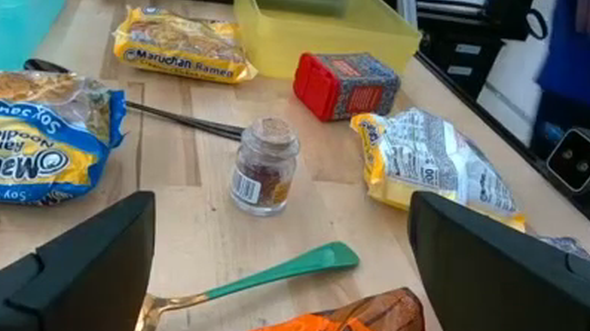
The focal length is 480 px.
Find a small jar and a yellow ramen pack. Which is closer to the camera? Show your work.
Small jar: at (263, 171), depth ≈ 31.2 cm
Yellow ramen pack: at (422, 158), depth ≈ 35.0 cm
Compare the depths: 31.2 < 35.0
Closer: small jar
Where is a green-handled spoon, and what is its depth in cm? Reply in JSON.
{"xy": [333, 256], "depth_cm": 29.4}
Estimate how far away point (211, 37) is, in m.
0.493
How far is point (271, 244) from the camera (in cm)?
30.7
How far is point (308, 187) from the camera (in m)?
0.365
